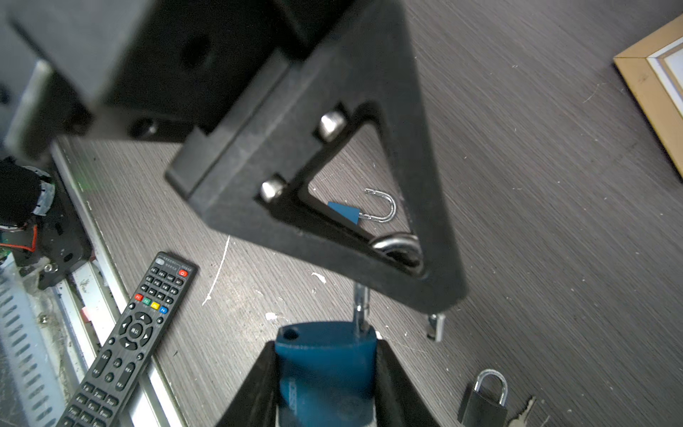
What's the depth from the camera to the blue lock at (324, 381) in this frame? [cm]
8.3
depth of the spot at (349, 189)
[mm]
262
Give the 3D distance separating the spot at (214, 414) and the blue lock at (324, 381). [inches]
8.6
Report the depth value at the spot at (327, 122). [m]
0.055
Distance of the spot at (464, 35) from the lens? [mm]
290
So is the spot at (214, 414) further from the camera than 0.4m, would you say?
No
